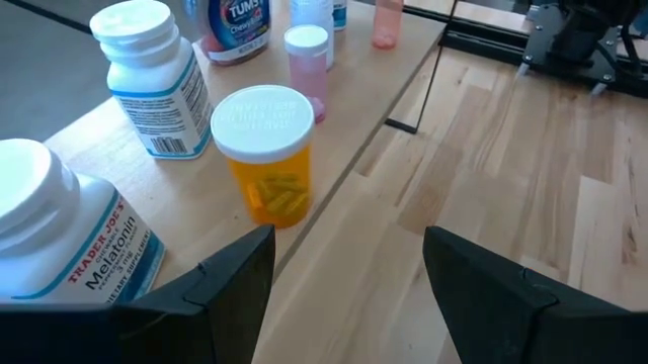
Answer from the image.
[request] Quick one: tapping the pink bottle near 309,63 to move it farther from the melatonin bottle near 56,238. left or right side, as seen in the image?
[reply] Left.
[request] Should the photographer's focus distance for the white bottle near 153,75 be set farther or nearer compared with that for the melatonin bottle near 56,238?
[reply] Farther.
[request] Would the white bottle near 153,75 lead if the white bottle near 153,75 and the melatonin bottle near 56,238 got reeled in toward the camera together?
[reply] No.
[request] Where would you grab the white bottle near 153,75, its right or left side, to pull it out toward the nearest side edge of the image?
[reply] Left.
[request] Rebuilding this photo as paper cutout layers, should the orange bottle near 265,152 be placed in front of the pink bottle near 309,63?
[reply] Yes.
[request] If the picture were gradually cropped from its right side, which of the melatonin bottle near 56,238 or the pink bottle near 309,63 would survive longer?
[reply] The melatonin bottle.
